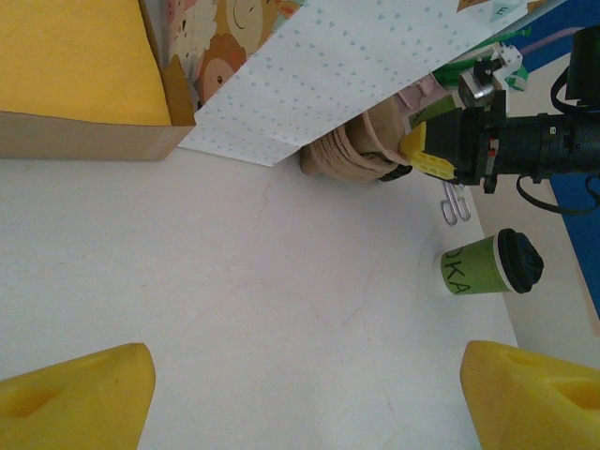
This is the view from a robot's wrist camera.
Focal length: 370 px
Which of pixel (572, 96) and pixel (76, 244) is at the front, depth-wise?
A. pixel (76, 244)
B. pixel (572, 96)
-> A. pixel (76, 244)
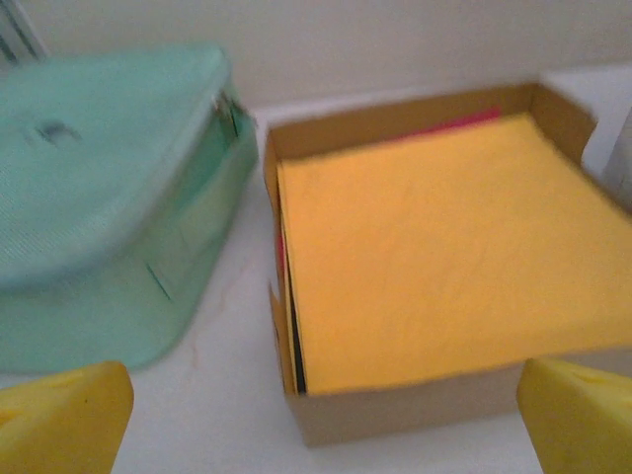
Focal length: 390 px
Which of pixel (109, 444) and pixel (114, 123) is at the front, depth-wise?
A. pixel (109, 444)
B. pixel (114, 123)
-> A. pixel (109, 444)
